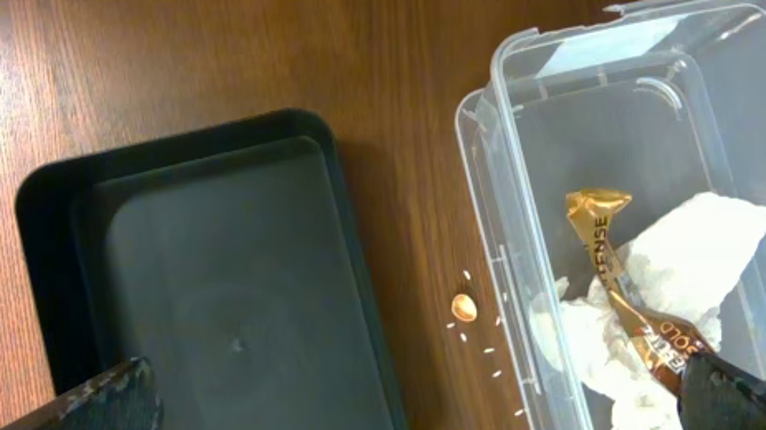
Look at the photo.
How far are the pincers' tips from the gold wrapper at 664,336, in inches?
around 11.4 in

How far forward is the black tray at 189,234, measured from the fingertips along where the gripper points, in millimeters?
around 234 mm

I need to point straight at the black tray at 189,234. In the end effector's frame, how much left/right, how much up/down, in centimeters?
left: 15.5 cm and down: 10.6 cm

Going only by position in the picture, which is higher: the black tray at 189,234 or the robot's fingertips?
the black tray at 189,234

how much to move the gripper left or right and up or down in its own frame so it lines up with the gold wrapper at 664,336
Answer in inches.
right: 5.9 in and down: 6.1 in

